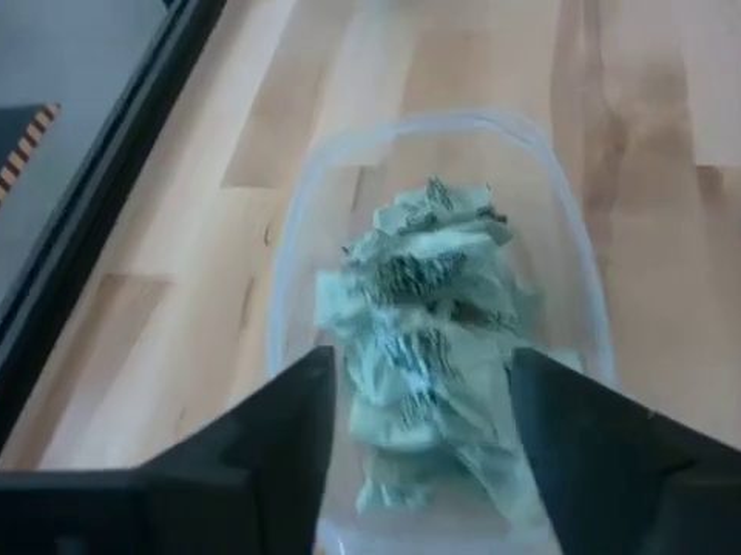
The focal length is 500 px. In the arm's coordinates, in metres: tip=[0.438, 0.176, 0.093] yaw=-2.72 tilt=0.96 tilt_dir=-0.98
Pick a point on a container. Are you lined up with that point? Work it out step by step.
Container: at (470, 147)
Where the gripper would land if lowered straight down: (445, 418)
Offset right in the picture ≈ 0.018 m
Offset up in the picture ≈ 0.137 m
Picture right, in the arm's axes = (cos(yaw), sin(yaw)) = (cos(-2.72), sin(-2.72)) = (-0.912, -0.409)
Picture up, in the arm's axes = (-sin(yaw), cos(yaw)) = (0.409, -0.912)
Move = offset right × picture right + offset up × picture up = 0.018 × (-0.912, -0.409) + 0.137 × (0.409, -0.912) = (0.040, -0.132) m
New position = tip + move = (0.438, 0.176) + (0.040, -0.132) = (0.478, 0.044) m
Distance to move = √(0.040² + (-0.132)²) = 0.138 m
Lined up (within 0.02 m)? 0.138 ≥ 0.02, so no
